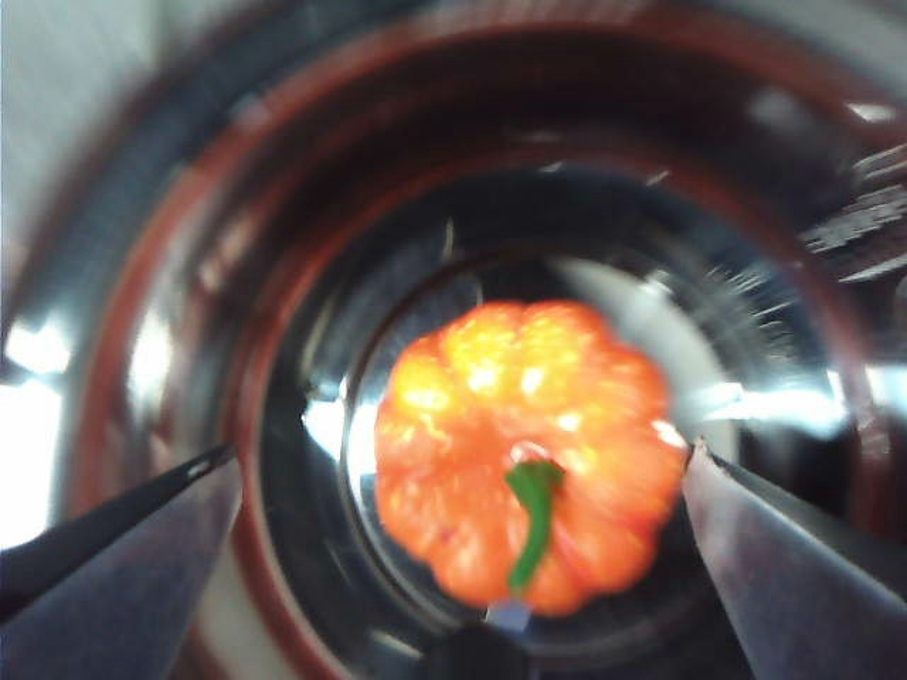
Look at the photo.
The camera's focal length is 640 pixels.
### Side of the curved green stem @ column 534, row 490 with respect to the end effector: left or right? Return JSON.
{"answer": "right"}

